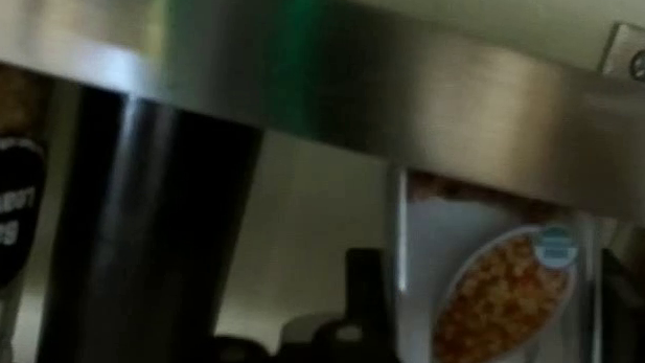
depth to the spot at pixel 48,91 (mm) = 141
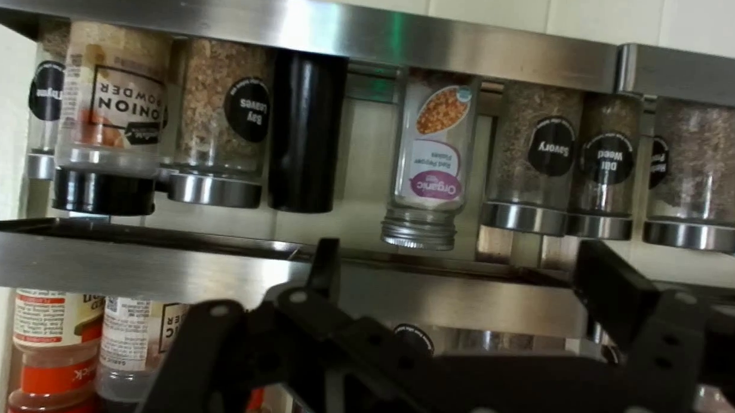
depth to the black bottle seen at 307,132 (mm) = 225
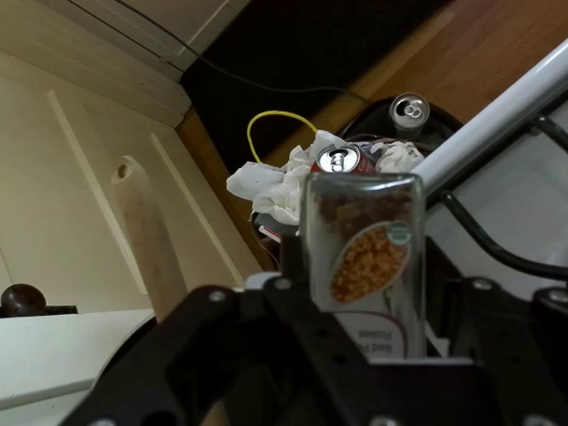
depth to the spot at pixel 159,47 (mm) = 1647
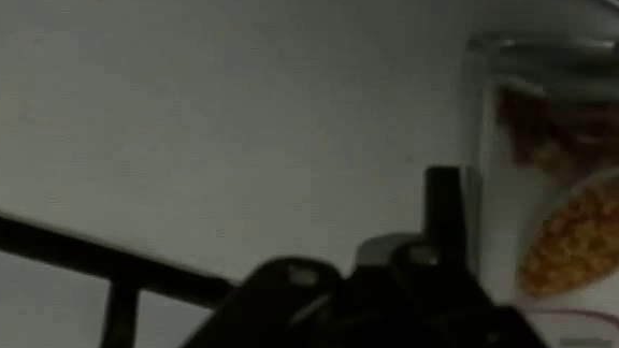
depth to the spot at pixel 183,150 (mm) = 183
